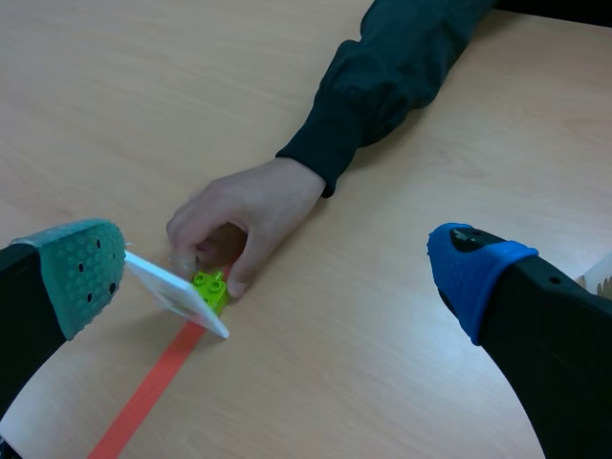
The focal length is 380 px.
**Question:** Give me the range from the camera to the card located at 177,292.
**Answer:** Around 259 mm

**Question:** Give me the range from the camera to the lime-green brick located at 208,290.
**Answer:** Around 326 mm

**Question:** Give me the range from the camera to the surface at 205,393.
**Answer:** Around 296 mm

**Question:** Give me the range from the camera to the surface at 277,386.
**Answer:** Around 295 mm

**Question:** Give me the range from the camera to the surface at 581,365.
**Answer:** Around 63 mm

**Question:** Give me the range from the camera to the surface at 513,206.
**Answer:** Around 361 mm

